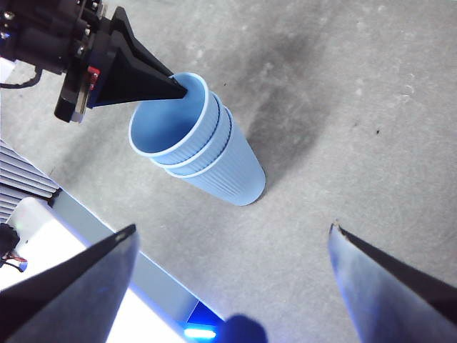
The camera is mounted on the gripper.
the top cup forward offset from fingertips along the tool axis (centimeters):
17.4
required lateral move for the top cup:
left
